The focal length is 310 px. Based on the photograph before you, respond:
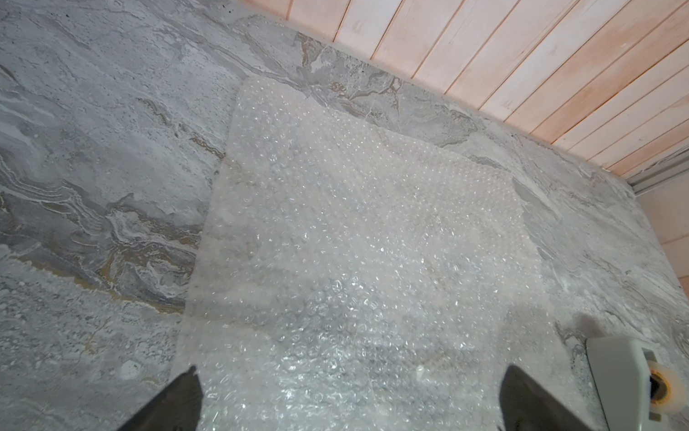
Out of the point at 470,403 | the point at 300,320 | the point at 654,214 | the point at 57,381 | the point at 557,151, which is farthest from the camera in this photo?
the point at 654,214

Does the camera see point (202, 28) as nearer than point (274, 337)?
No

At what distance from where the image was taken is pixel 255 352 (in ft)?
0.717

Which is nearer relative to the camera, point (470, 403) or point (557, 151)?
point (470, 403)

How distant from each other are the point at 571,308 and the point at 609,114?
383 mm

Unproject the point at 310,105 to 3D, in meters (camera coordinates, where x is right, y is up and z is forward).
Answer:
(-0.038, 0.116, 0.343)

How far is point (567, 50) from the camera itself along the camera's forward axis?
451 millimetres

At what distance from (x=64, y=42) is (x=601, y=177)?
818 millimetres

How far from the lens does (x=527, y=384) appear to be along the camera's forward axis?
0.081 m

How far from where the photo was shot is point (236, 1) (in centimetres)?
36.9

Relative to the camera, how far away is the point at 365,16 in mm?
416

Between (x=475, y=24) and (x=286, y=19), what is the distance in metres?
0.267

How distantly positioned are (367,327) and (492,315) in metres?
0.151

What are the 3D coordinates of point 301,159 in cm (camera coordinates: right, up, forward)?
(-4.3, 5.2, 30.5)

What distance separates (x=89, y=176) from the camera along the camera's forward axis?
0.728ft

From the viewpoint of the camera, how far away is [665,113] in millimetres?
544

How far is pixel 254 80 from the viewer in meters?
0.314

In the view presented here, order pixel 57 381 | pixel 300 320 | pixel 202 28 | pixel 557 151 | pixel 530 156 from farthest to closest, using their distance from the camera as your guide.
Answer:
pixel 557 151
pixel 530 156
pixel 202 28
pixel 300 320
pixel 57 381

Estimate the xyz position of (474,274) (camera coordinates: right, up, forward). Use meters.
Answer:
(0.143, -0.061, 0.337)

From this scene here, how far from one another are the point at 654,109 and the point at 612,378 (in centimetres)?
48.3

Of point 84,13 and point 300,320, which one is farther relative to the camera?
point 84,13

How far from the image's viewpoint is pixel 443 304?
0.302 meters

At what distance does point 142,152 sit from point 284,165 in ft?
0.375
